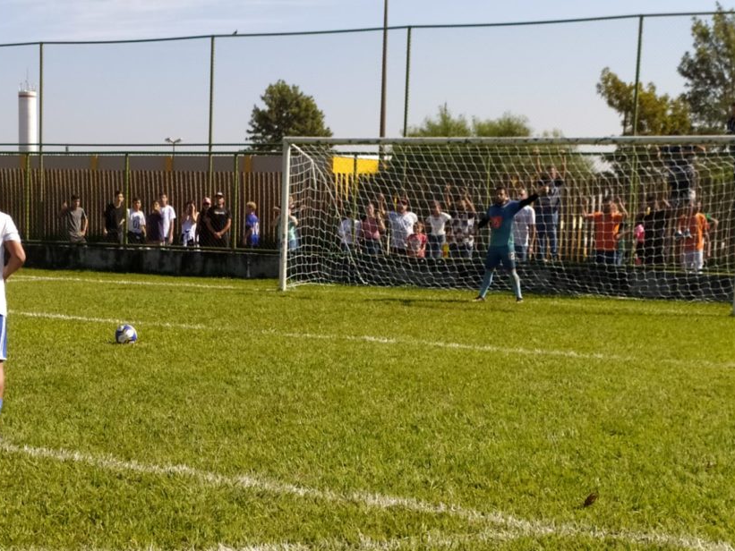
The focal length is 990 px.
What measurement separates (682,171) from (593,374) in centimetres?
937

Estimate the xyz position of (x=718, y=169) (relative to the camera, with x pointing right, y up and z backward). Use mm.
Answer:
(5874, 1777, -16768)

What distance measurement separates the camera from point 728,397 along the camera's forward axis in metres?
8.10

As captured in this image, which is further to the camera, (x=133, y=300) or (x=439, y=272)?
(x=439, y=272)

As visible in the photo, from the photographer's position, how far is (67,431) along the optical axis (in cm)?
649

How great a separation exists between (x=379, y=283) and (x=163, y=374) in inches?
413

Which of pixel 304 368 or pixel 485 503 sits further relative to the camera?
pixel 304 368

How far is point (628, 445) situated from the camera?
20.9 feet

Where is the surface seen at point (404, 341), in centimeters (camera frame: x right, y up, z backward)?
(40, -72, -1083)

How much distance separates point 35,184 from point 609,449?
70.6 feet

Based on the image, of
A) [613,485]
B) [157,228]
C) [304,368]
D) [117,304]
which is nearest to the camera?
[613,485]

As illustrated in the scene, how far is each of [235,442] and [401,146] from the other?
43.2 ft

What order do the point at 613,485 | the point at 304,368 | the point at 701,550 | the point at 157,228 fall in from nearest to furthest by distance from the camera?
the point at 701,550 → the point at 613,485 → the point at 304,368 → the point at 157,228

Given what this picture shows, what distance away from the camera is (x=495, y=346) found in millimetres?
10610

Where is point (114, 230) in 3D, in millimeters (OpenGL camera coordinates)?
(-6018, 1074, -23268)

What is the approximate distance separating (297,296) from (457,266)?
4.04 meters

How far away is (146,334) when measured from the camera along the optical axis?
432 inches

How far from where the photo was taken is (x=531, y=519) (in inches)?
192

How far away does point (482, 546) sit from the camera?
176 inches

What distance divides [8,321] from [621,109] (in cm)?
1202

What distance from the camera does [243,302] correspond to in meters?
14.6

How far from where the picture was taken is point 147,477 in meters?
5.49

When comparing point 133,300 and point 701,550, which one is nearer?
point 701,550
